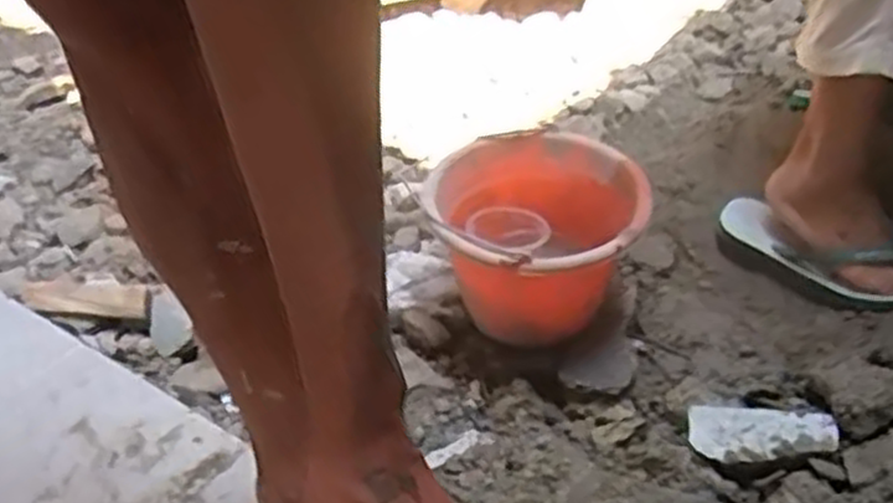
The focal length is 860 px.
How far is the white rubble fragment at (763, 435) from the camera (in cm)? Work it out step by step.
Edge pixels: (687, 434), (839, 442)
Actual size ~ 15.0 cm
Size in pixels = sqrt((839 - 687)**2 + (442 - 434)**2) = 152 px
Distance from the camera = focal length * actual size / size in pixels = 860 * 15.0 / 152 = 84.9 cm
